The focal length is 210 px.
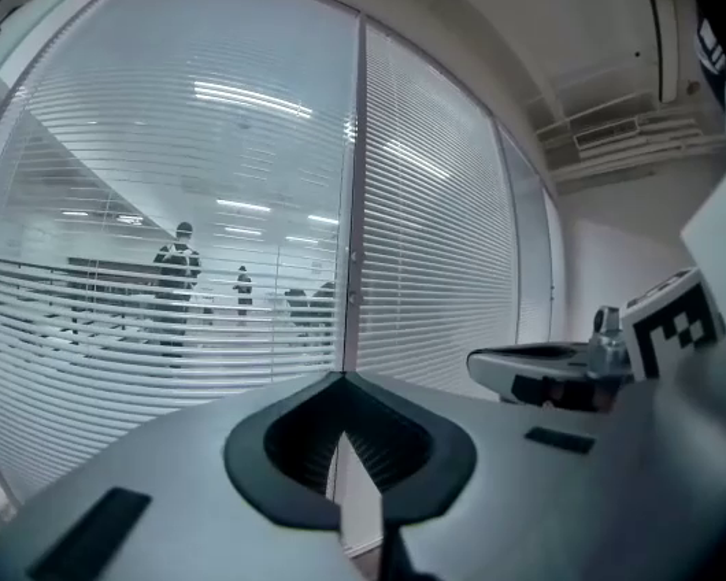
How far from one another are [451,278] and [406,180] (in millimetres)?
293

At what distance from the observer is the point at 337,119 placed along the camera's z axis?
1.250 ft

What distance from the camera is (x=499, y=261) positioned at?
70.9cm

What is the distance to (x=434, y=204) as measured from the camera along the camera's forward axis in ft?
1.74

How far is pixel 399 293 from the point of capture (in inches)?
18.55

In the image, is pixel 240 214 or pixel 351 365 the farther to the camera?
pixel 351 365

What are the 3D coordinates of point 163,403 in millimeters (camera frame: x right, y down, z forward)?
(-325, 198, 232)

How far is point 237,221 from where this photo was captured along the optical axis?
0.30 m

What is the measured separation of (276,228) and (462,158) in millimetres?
670

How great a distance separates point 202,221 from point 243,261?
97mm

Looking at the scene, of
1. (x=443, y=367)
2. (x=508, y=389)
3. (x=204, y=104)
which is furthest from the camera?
(x=443, y=367)

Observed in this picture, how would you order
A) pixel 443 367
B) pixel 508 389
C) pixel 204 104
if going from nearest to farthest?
pixel 508 389 → pixel 204 104 → pixel 443 367

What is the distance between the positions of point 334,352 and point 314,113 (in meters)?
0.51

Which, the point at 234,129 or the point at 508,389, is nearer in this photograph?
the point at 508,389

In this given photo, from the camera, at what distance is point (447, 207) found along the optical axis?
558mm

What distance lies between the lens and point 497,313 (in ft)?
2.33

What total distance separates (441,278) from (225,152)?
1.867 feet

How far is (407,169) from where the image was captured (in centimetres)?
48.3

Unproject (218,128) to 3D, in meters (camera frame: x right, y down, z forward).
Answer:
(-0.260, -0.298, 0.260)

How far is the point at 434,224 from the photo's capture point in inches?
20.88

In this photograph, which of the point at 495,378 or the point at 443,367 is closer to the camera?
the point at 495,378

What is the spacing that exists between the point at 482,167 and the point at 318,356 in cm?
86.5

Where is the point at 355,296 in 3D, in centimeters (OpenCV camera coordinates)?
(-1.5, 1.2, 41.4)
